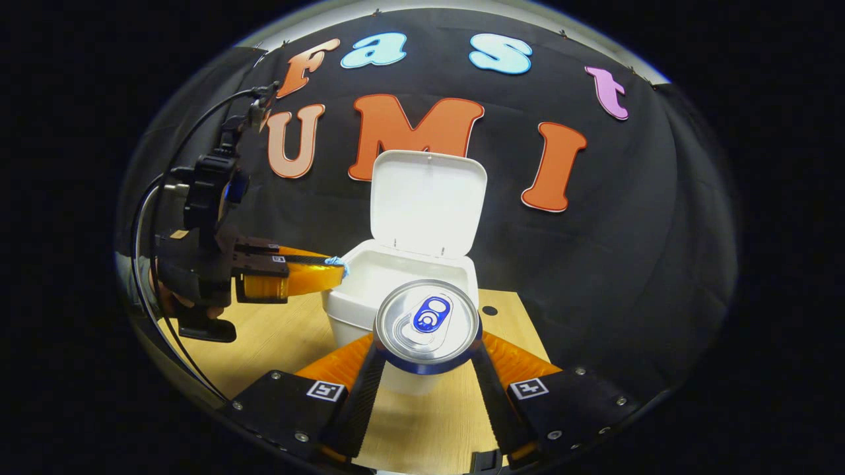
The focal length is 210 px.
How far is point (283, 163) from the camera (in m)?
0.547
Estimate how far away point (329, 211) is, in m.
0.620
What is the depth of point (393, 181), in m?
0.326
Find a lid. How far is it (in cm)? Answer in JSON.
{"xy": [430, 185], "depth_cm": 32.3}
